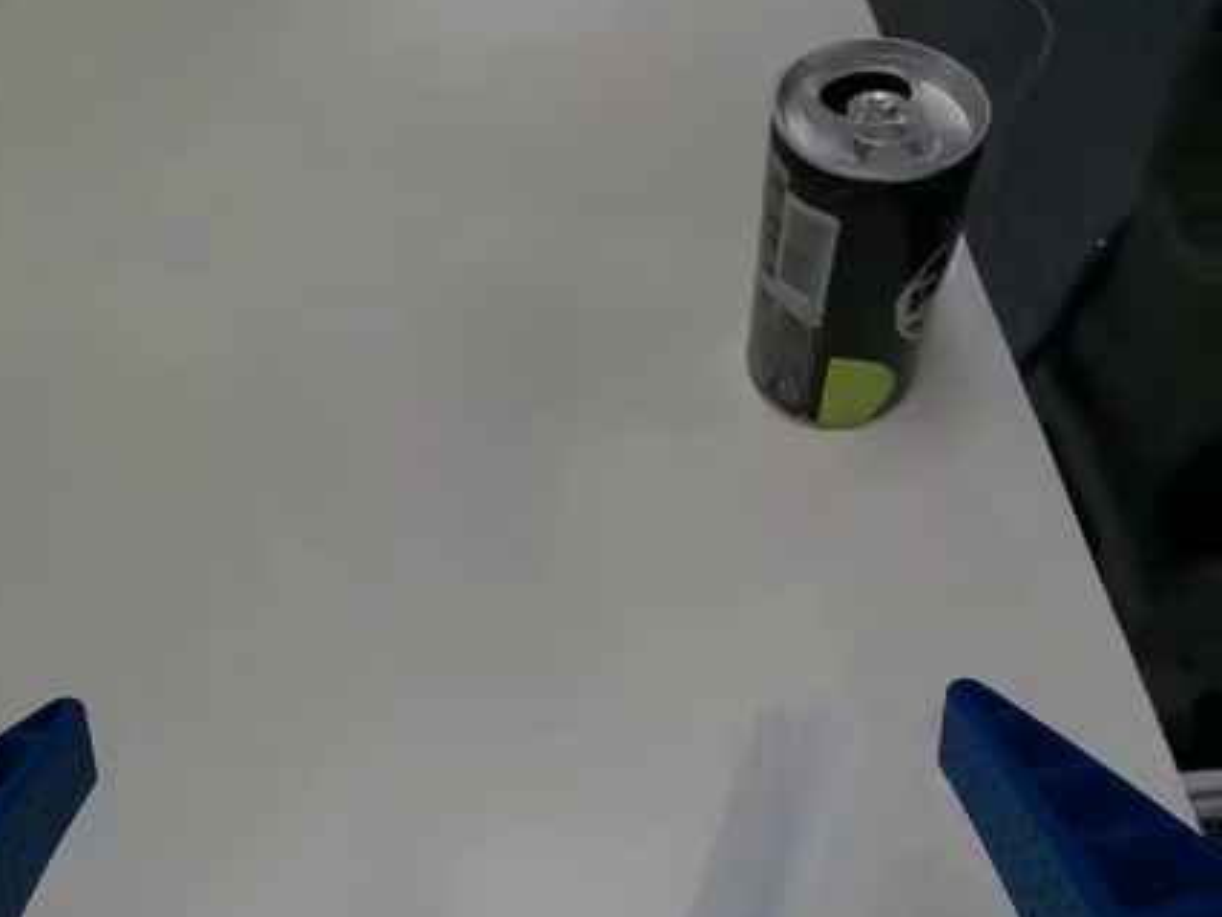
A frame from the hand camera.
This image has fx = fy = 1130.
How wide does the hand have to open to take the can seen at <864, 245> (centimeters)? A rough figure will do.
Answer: Approximately 5 cm.
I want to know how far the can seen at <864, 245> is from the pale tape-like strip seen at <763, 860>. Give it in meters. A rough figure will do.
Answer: Approximately 0.15 m.
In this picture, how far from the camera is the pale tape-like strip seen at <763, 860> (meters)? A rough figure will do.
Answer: Approximately 0.27 m.
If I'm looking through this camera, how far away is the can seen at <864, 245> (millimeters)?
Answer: Approximately 281 mm.
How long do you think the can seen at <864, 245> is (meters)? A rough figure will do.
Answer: Approximately 0.11 m.
